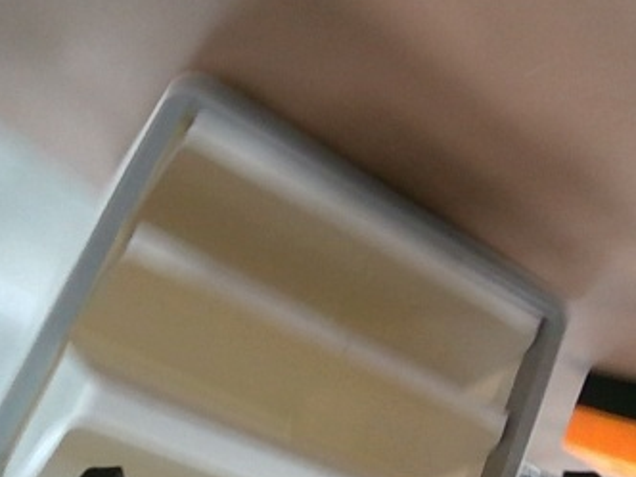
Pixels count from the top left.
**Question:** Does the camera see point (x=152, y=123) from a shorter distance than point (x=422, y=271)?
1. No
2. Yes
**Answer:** 2.

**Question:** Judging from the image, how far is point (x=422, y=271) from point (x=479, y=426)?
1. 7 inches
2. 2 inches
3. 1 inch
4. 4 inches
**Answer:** 4.

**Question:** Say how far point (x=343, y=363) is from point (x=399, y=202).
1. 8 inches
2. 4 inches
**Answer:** 2.

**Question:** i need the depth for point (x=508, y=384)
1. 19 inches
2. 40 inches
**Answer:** 1.

